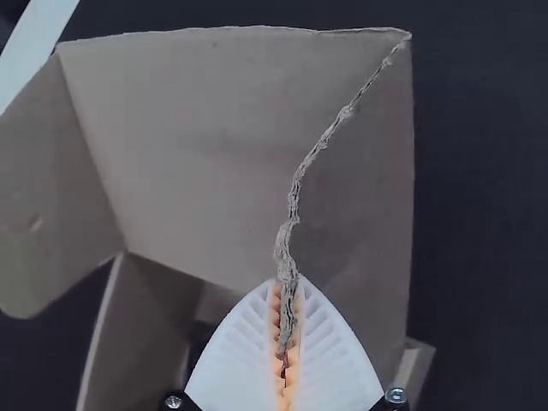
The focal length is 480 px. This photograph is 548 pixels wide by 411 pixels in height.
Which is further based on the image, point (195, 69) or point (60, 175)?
point (60, 175)

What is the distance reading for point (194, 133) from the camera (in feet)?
0.625

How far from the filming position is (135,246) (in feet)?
0.837

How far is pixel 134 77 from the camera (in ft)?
0.617

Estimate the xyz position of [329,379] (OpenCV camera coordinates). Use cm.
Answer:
(1.2, 4.0, 10.8)

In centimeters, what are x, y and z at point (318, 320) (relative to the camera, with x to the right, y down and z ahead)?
(1.0, 2.8, 12.2)

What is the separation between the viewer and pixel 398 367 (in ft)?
0.599

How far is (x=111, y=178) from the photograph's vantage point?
23.3 centimetres

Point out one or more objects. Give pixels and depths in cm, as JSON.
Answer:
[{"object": "lid", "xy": [215, 145], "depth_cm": 18.9}]

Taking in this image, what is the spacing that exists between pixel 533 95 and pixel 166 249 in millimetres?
258

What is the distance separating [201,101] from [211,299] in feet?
0.614

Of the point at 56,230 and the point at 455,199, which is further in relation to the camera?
the point at 455,199

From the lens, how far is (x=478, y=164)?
279 millimetres

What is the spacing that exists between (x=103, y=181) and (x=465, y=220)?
21.4 cm

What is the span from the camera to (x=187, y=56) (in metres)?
0.170

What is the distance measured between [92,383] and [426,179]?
250mm

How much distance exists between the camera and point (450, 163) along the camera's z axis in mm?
288

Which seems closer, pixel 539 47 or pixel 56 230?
pixel 56 230
